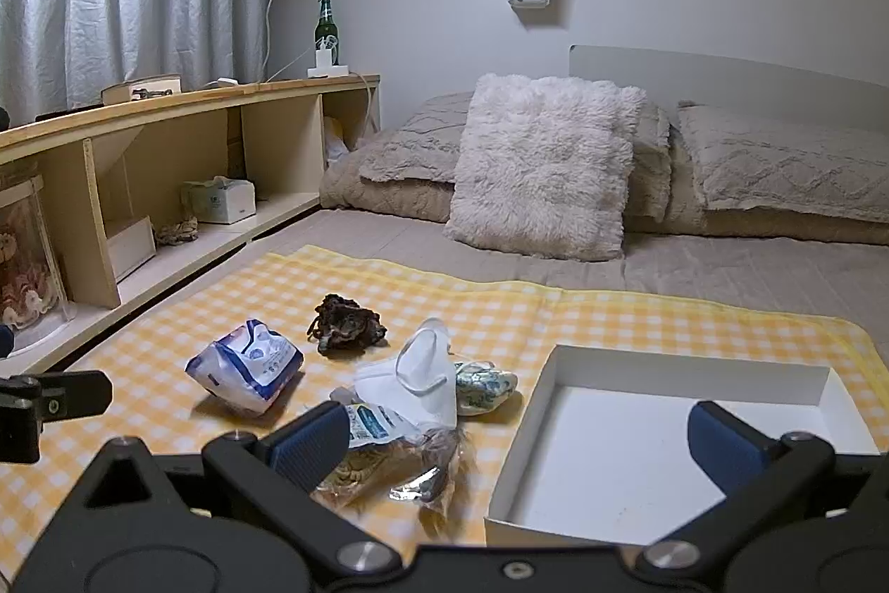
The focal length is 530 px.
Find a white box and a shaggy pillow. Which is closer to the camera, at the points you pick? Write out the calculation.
White box: at (129, 239), depth: about 70.1 cm
Shaggy pillow: at (544, 166), depth: about 96.4 cm
Depths: 70.1 < 96.4
Closer to the camera: white box
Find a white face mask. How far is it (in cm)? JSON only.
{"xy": [415, 382], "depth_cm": 52.8}
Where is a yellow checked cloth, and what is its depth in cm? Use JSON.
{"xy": [509, 325], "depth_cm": 71.6}
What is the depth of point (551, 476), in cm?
43.2
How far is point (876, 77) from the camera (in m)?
1.21
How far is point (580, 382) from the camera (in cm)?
56.3
